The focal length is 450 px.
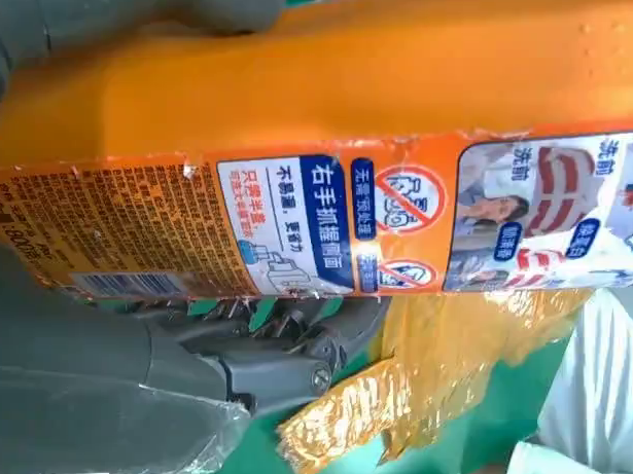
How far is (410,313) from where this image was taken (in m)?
0.38

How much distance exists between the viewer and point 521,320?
0.52m

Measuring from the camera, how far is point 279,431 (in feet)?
1.23

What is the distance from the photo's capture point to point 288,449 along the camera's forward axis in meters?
0.39

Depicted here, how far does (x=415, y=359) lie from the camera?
1.415 feet

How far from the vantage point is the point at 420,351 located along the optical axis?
16.89 inches
